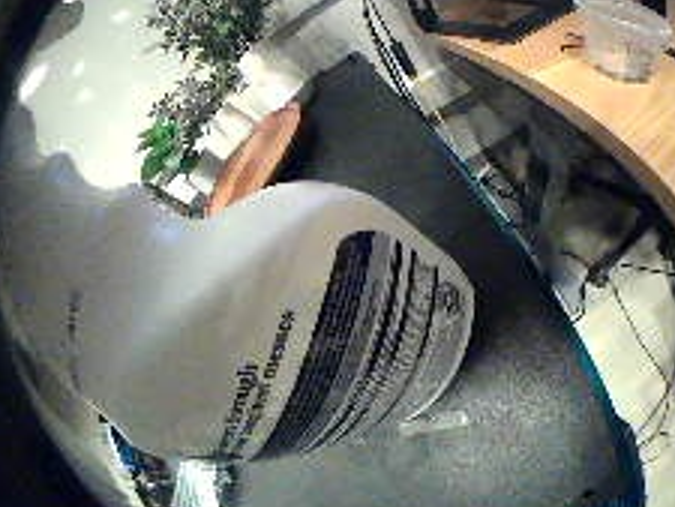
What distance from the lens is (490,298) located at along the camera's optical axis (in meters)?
0.12

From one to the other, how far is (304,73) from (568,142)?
21.26 inches

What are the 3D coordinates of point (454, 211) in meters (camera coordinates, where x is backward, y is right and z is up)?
(-0.150, 0.086, 0.031)

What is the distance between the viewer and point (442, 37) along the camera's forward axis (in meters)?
0.26

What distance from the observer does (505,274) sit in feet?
0.38

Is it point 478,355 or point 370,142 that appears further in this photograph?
point 370,142

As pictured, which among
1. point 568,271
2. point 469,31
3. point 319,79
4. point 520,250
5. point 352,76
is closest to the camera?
point 520,250

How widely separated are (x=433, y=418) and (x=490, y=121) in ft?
3.27

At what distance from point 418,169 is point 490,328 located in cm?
14.5

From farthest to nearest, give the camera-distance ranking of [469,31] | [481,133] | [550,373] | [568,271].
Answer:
1. [481,133]
2. [568,271]
3. [469,31]
4. [550,373]

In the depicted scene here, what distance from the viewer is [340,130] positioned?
0.970ft

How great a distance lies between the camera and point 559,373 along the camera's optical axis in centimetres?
7.8

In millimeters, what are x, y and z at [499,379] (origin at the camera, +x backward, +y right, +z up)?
(-101, 87, -78)

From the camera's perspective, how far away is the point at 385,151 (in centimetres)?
22.1

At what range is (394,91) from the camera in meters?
0.26

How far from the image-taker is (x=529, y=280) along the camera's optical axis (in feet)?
0.34

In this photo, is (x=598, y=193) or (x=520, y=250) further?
(x=598, y=193)

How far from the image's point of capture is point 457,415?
110 mm

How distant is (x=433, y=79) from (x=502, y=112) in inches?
14.99

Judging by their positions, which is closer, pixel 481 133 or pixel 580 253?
pixel 580 253

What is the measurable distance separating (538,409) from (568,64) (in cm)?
34.5

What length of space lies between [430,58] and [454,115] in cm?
25.3

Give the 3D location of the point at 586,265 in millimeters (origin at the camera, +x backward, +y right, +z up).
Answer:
(-504, 895, -84)
